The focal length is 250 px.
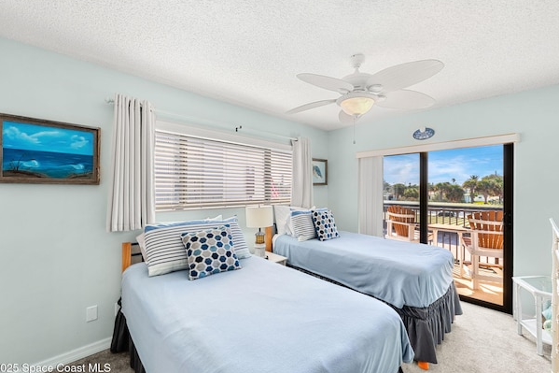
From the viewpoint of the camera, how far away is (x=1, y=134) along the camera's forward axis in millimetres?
1821

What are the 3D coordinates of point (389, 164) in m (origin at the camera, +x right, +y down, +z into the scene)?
(1.74, -0.36, 3.92)

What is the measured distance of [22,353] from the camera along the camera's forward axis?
1.90m

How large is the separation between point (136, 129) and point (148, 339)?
1782 millimetres

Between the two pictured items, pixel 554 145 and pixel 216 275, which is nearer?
pixel 216 275

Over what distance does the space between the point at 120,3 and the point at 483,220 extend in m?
4.16

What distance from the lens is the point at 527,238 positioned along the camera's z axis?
8.95 ft

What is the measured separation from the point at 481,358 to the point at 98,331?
330cm

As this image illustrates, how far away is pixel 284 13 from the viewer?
1557 millimetres

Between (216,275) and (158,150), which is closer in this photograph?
(216,275)

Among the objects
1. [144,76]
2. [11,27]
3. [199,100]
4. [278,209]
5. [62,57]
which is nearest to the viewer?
[11,27]

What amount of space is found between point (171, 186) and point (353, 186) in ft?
9.53

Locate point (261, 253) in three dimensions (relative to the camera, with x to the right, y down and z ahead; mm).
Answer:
(-212, 808, 3009)

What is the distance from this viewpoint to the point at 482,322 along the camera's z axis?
8.80 feet

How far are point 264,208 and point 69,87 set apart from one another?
2.09 m

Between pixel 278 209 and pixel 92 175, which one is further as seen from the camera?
pixel 278 209

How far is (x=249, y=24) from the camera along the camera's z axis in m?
1.67

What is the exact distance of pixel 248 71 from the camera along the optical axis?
2.34m

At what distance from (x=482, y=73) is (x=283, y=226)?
2.75m

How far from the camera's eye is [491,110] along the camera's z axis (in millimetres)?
2931

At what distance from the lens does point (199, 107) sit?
2889 mm

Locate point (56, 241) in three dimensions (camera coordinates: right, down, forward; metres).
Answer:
(-1.80, 0.44, 2.04)

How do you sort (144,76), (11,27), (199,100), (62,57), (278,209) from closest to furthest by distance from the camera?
(11,27), (62,57), (144,76), (199,100), (278,209)
